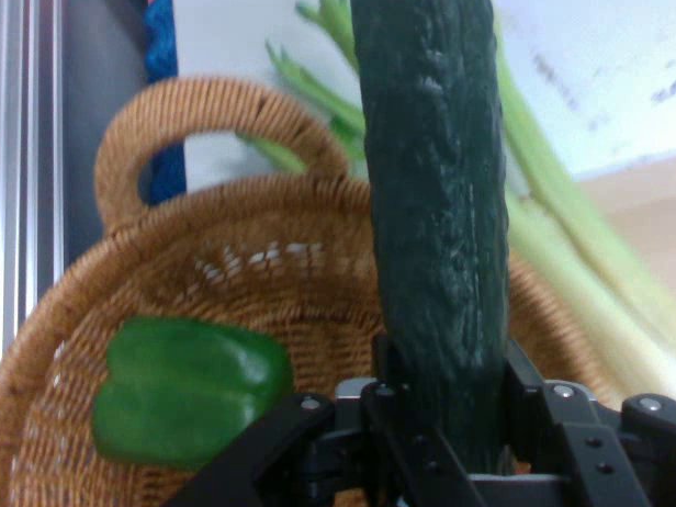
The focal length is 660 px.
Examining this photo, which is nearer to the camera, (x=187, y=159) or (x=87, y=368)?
(x=87, y=368)

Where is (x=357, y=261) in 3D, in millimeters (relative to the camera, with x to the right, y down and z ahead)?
(9, 4, 318)

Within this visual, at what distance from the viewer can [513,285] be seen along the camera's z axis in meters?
0.25

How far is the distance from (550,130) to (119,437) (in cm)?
25.9

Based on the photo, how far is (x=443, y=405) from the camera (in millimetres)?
154

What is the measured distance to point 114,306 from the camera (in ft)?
1.03

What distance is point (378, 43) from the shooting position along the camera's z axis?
0.478 ft

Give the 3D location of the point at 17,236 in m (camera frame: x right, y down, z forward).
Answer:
(-0.204, -0.011, 0.426)

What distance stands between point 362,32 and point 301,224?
15.9cm

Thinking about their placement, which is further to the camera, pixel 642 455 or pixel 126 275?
pixel 126 275

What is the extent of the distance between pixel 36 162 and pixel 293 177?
259mm

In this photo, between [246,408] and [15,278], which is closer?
[246,408]

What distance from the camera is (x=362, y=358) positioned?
0.33 m

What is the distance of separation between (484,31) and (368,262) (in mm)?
181

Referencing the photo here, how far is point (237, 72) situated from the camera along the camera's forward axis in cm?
41.0

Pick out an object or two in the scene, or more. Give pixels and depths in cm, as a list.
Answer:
- green pepper (187, 390): 27.4 cm

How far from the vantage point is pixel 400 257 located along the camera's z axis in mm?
152

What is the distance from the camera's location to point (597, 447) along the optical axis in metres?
0.11
